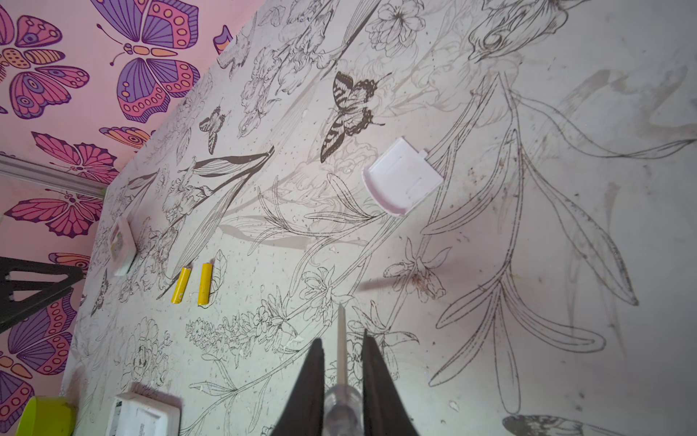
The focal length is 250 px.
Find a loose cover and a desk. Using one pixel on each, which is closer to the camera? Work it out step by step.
Loose cover: pixel (403, 176), depth ≈ 17.8 cm
Desk: pixel (565, 113), depth ≈ 13.4 cm
Comparison: 13.4 < 17.8
Closer: desk
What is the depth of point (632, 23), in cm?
12.8
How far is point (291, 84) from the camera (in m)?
0.293
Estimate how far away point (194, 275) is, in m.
0.310
